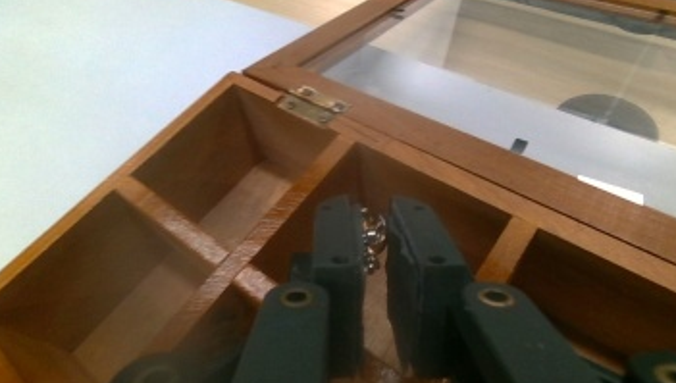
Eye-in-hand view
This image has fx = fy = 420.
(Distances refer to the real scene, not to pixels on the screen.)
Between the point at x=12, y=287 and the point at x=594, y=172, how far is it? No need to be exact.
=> 22 cm
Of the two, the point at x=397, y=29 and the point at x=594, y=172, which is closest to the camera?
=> the point at x=594, y=172
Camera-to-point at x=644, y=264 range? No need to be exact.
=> 11 cm
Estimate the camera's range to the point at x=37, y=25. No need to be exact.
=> 32 cm
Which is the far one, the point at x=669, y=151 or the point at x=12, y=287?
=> the point at x=669, y=151
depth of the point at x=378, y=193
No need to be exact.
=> 16 cm
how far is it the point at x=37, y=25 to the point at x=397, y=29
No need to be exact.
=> 28 cm
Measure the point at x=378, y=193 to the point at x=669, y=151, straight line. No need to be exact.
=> 13 cm
